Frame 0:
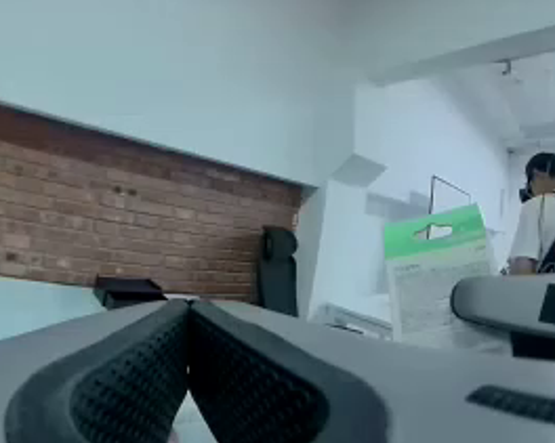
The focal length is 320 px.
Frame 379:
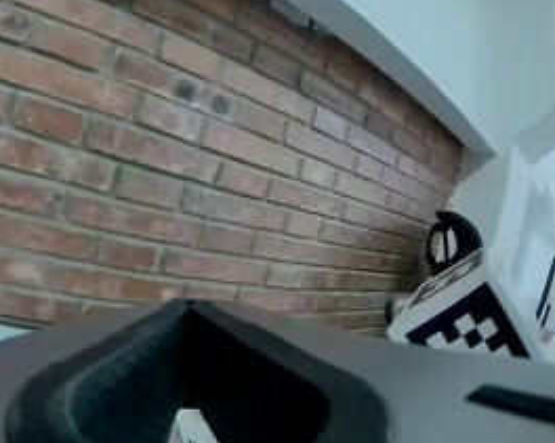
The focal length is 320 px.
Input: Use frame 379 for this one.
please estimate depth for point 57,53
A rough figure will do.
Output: 1 foot
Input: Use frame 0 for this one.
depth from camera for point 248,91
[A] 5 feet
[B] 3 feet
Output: A
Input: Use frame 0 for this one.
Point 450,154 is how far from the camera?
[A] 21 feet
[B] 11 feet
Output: B
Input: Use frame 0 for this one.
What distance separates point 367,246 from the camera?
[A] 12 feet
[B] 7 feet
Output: B
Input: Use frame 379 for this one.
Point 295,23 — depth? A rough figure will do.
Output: 2 feet
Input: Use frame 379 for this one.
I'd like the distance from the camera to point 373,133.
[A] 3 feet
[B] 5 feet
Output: A
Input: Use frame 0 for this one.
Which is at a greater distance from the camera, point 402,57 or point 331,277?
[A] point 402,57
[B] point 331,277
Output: B
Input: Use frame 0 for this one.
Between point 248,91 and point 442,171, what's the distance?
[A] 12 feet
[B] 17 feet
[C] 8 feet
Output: C
